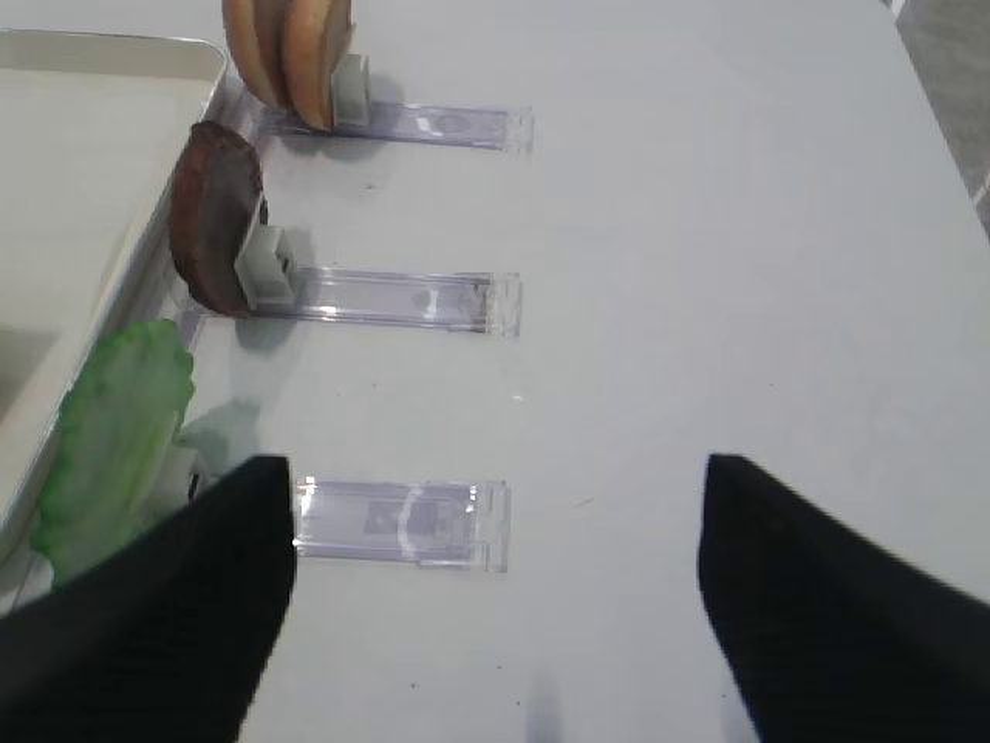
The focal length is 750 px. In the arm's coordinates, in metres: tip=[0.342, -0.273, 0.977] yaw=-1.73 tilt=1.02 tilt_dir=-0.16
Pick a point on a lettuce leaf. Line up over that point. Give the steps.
Lettuce leaf: at (116, 435)
Where the gripper would land: (488, 737)
Offset right in the picture ~ -0.129 m
Offset up in the picture ~ 0.079 m
Picture right, in the arm's axes = (cos(yaw), sin(yaw)) = (cos(-1.73), sin(-1.73)) = (-0.159, -0.987)
Picture up, in the arm's axes = (-sin(yaw), cos(yaw)) = (0.987, -0.159)
Move = offset right * picture right + offset up * picture up = -0.129 * (-0.159, -0.987) + 0.079 * (0.987, -0.159) = (0.098, 0.115) m
New position = tip + move = (0.342, -0.273) + (0.098, 0.115) = (0.440, -0.158) m
Length of the move = sqrt(0.098**2 + 0.115**2) = 0.151 m
Lined up to begin with (within 0.02 m)? 0.151 >= 0.02, so no
